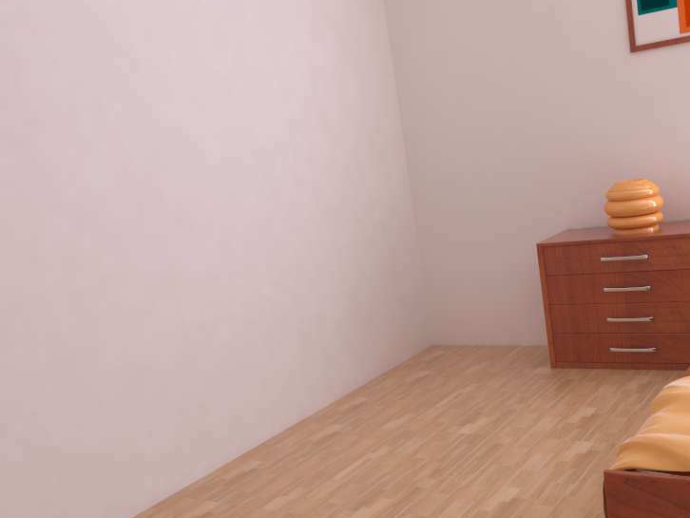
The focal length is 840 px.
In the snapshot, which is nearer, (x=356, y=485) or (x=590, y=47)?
(x=356, y=485)

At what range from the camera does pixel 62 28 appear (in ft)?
9.68

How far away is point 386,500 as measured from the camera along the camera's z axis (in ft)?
9.36

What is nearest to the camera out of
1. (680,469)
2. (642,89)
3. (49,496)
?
(680,469)

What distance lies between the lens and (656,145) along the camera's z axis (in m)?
4.02

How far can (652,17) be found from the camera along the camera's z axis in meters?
3.92

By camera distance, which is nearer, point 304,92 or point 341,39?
point 304,92

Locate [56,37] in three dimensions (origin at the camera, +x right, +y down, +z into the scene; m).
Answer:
(-0.98, -0.75, 2.93)

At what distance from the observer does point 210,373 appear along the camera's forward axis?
343cm

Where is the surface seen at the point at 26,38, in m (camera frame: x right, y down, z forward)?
(-1.05, -0.72, 2.83)

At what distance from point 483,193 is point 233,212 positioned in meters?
1.57

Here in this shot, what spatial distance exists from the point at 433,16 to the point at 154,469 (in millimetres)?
2769

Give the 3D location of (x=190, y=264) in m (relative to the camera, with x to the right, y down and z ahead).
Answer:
(-0.61, 0.02, 3.38)

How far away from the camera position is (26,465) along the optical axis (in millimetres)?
2724

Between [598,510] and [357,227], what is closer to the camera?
[598,510]

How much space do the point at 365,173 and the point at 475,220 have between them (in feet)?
2.22

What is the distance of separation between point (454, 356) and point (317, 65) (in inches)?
67.2

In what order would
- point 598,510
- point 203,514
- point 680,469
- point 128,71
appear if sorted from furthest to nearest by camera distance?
point 128,71 > point 203,514 > point 598,510 > point 680,469

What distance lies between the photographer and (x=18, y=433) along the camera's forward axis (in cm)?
271

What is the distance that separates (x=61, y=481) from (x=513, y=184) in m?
2.72

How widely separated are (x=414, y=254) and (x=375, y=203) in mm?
471

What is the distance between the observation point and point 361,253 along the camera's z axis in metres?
4.38

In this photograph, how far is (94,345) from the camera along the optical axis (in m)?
2.97
